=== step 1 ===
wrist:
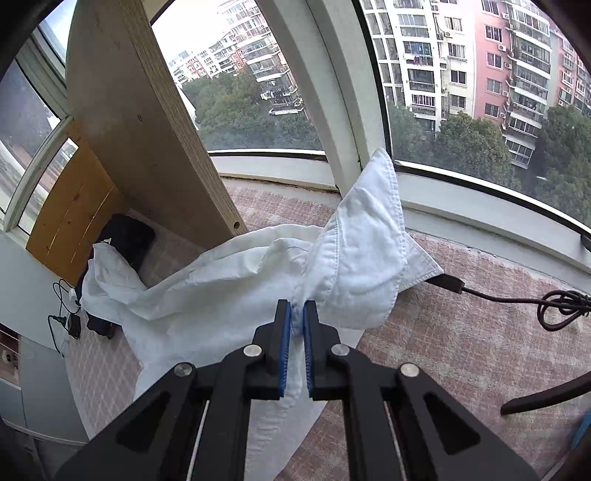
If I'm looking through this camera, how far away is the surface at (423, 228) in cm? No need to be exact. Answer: About 19 centimetres.
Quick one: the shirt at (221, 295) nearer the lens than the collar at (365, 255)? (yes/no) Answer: No.
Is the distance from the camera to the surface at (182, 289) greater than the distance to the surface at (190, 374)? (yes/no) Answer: Yes.
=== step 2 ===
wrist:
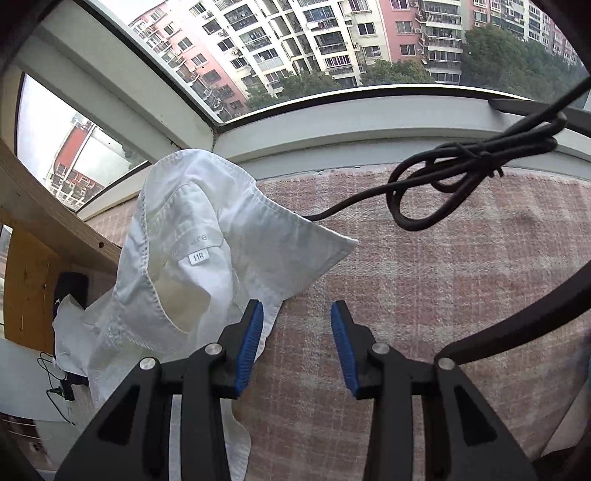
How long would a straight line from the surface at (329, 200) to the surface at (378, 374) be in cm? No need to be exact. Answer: About 11 centimetres.
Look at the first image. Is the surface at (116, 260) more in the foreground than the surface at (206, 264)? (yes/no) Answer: No.
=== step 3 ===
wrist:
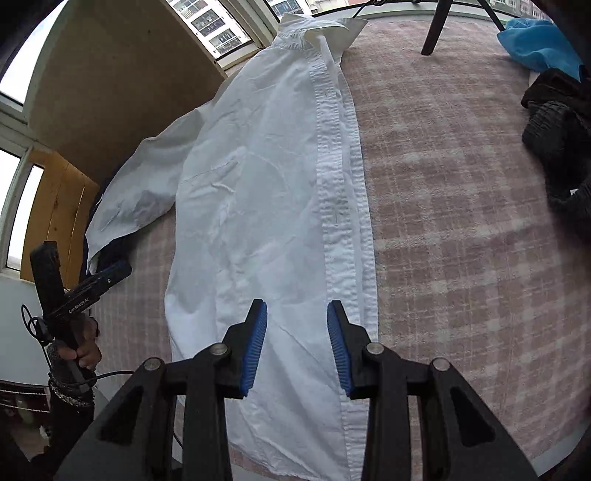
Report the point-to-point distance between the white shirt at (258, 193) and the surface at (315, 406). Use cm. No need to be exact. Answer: About 19 centimetres.
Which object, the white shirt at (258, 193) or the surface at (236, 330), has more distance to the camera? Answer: The white shirt at (258, 193).
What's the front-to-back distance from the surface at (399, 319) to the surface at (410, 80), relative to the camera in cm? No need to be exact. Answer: About 3 centimetres.
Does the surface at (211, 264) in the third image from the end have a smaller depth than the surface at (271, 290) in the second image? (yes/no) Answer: No.
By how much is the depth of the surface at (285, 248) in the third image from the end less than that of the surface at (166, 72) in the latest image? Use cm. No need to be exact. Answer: 8 centimetres.
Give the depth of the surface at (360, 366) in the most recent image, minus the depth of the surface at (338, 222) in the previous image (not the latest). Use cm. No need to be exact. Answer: -7 centimetres.
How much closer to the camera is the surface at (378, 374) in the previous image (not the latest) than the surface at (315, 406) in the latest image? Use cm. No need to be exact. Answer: 8 centimetres.
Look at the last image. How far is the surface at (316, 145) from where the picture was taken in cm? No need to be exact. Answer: About 19 centimetres.
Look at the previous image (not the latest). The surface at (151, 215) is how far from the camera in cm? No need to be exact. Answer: About 14 centimetres.
